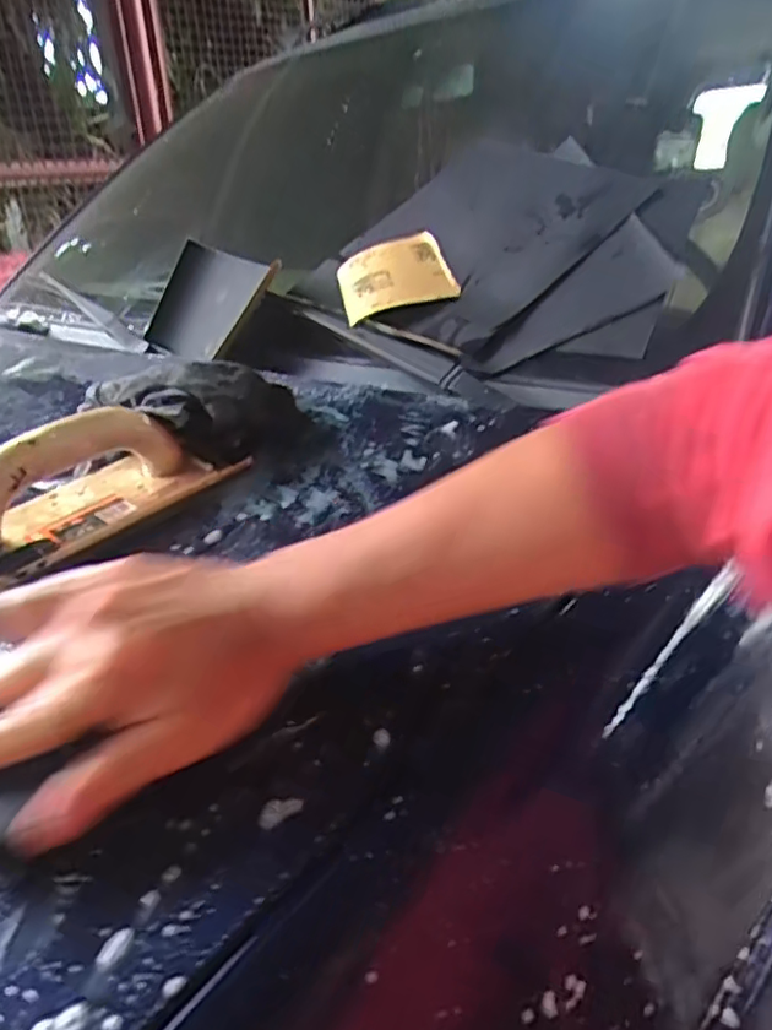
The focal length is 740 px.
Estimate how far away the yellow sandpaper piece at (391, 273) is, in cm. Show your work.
Endpoints: (339, 292), (447, 262)
True span: about 12.3 cm
Span in pixels = sqrt((447 - 339)^2 + (292 - 262)^2) = 112 px
Distance from the camera = focal length * true span / span in pixels = 740 * 12.3 / 112 = 81.3 cm
